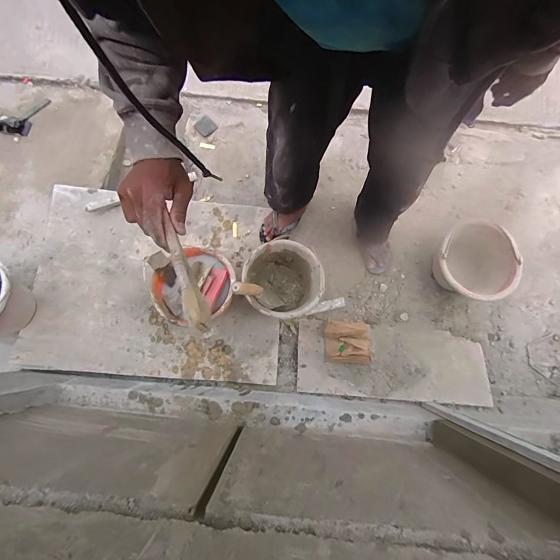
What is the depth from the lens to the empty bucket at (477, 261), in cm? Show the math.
Edges: (431, 262), (523, 262)
Physical size across the view ≈ 28.8 cm
Size in pixels = 523 - 431 = 92 px
Focal length ≈ 340 px
Depth = focal length · physical size / size in pixels = 340 · 28.8 / 92 = 106.4 cm
